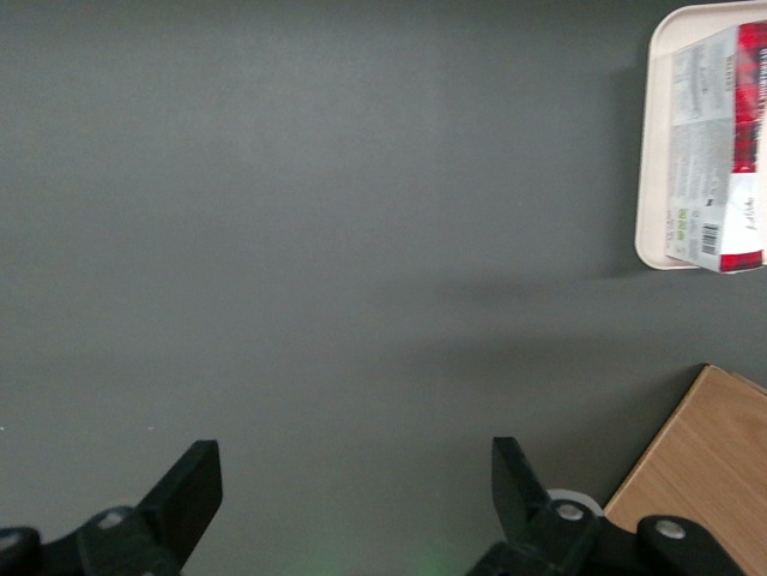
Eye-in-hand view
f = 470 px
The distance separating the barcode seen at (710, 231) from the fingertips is 17.3in.
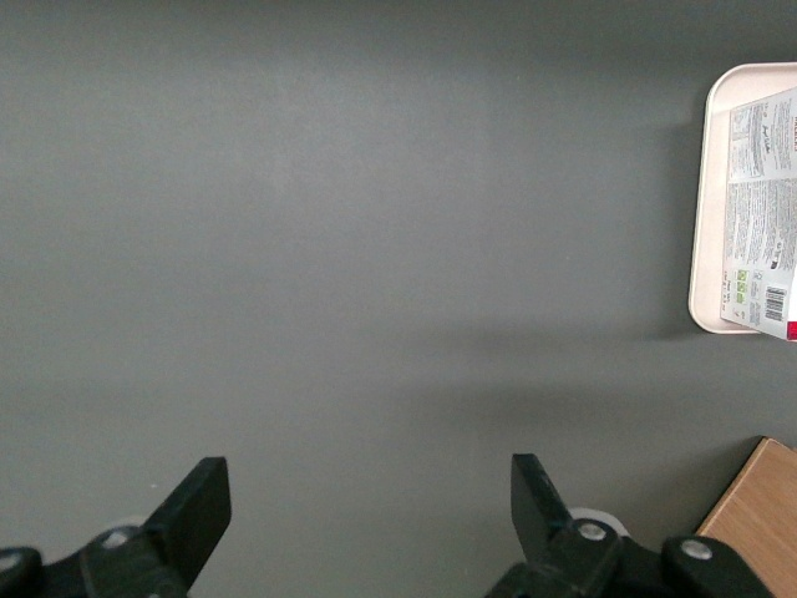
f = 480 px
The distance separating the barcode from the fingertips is 17.4in.
